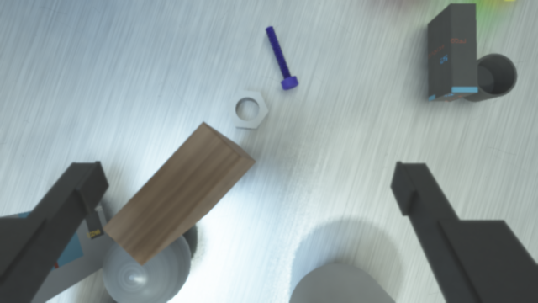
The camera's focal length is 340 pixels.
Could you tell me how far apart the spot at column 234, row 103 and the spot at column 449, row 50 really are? 7.1 inches.
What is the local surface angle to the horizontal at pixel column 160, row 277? 36 deg.
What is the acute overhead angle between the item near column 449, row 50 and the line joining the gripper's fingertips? 90 deg.
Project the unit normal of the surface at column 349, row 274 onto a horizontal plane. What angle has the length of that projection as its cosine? 0 deg.
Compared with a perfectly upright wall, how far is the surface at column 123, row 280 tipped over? 79 deg.
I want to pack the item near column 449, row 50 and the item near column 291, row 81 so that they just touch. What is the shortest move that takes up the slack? 4.7 inches.
